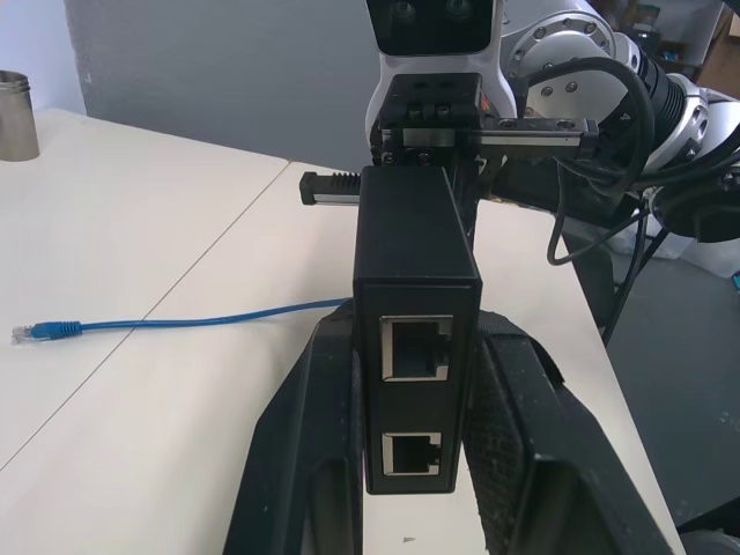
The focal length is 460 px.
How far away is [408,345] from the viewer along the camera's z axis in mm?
75

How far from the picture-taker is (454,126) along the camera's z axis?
15.1 cm

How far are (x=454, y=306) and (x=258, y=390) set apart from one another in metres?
0.27

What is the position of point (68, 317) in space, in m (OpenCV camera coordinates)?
(-0.226, 0.028, 0.337)

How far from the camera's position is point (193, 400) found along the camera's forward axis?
0.29 metres

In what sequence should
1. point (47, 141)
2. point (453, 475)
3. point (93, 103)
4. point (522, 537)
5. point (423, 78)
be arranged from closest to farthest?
point (522, 537)
point (453, 475)
point (423, 78)
point (47, 141)
point (93, 103)

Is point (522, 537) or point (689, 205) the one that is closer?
point (522, 537)

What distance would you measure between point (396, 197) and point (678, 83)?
258 millimetres

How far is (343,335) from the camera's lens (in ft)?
0.26

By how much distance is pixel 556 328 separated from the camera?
1.404 feet

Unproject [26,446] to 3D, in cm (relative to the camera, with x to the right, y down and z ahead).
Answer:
(-19.4, 9.4, 25.3)

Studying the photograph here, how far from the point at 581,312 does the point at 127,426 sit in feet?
1.33

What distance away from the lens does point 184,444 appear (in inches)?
10.59

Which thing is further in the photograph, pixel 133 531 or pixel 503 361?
pixel 133 531

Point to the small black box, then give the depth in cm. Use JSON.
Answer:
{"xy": [415, 335], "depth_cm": 7.4}

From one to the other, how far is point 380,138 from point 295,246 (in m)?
0.32

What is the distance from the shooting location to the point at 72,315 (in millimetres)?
340

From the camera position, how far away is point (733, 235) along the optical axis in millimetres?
285
